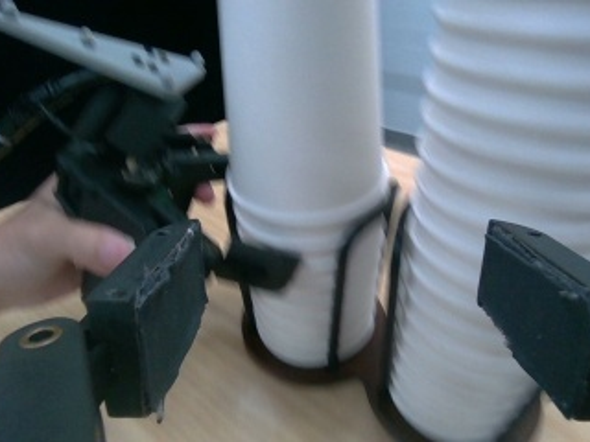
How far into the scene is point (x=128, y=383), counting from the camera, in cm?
6.9cm
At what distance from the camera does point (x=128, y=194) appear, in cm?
19.7cm
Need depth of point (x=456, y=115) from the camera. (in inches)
5.9in
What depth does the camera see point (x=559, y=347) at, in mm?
70mm
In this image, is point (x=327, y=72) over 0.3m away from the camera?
no
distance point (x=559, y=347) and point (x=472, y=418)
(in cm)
16.4cm
